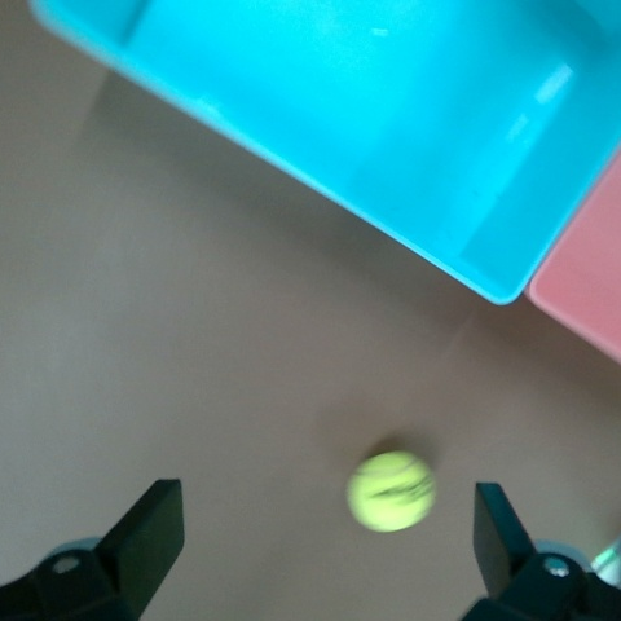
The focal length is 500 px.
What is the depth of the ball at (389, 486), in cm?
44.9
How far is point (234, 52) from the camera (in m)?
0.362
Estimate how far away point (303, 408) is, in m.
0.452
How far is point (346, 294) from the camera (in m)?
0.428
